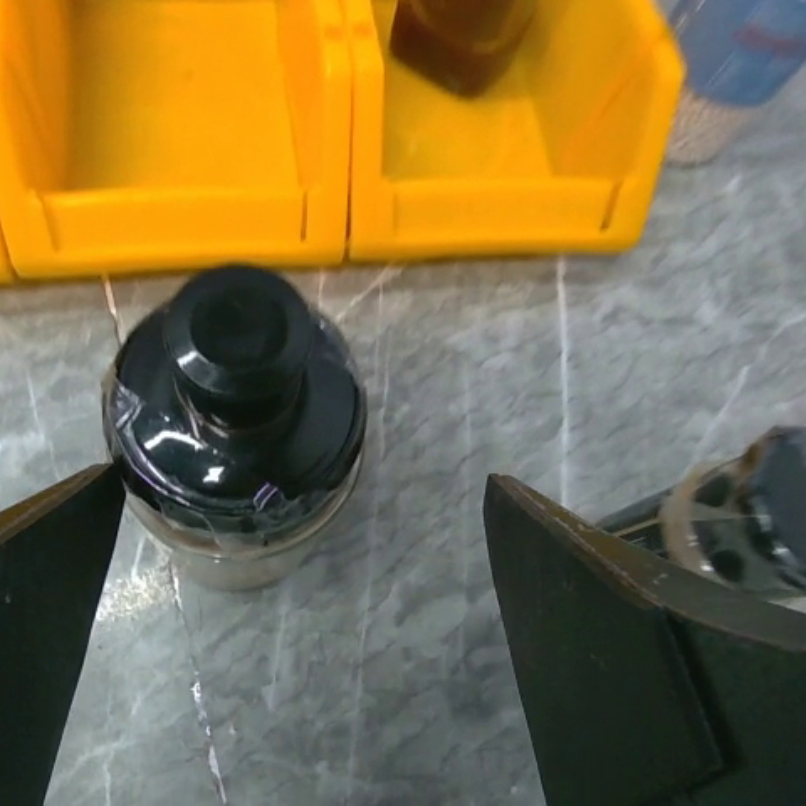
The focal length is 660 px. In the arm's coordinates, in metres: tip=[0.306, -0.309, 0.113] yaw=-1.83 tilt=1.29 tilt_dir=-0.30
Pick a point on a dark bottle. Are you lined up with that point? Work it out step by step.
Dark bottle: at (459, 42)
Spot straight below the gripper: (302, 485)
Error right in the image ≈ 0.070 m
Error up in the image ≈ 0.224 m
Image right, in the arm's axes = (cos(yaw), sin(yaw)) = (cos(-1.83), sin(-1.83)) = (-0.256, -0.967)
Image up, in the arm's axes = (-sin(yaw), cos(yaw)) = (0.967, -0.256)
Move = error right × image right + error up × image up = 0.070 × (-0.256, -0.967) + 0.224 × (0.967, -0.256) = (0.199, -0.125) m
Goal = tip + move = (0.306, -0.309) + (0.199, -0.125) = (0.505, -0.434) m
Length of the move = √(0.199² + (-0.125)²) = 0.235 m
Lined up (within 0.02 m)? 0.235 ≥ 0.02, so no
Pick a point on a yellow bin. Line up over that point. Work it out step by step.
Yellow bin: at (544, 163)
Spot straight below the gripper: (302, 485)
Error right in the image ≈ 0.118 m
Error up in the image ≈ 0.187 m
Image right, in the arm's axes = (cos(yaw), sin(yaw)) = (cos(-1.83), sin(-1.83)) = (-0.256, -0.967)
Image up, in the arm's axes = (-sin(yaw), cos(yaw)) = (0.967, -0.256)
Move = error right × image right + error up × image up = 0.118 × (-0.256, -0.967) + 0.187 × (0.967, -0.256) = (0.151, -0.162) m
Goal = tip + move = (0.306, -0.309) + (0.151, -0.162) = (0.457, -0.471) m
Length of the move = √(0.151² + (-0.162)²) = 0.221 m
Lined up already (within 0.02 m)? 0.221 ≥ 0.02, so no
